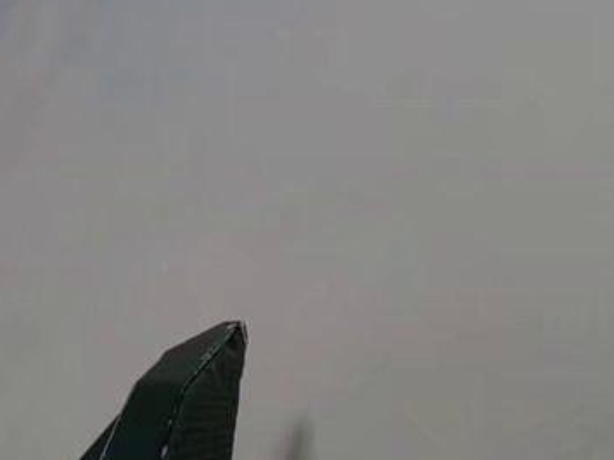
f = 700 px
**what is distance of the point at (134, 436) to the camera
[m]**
0.077

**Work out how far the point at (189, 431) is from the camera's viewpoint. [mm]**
82

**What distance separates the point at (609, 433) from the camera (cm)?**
10.7

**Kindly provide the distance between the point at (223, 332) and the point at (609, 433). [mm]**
63

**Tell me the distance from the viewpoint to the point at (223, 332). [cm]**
10.5

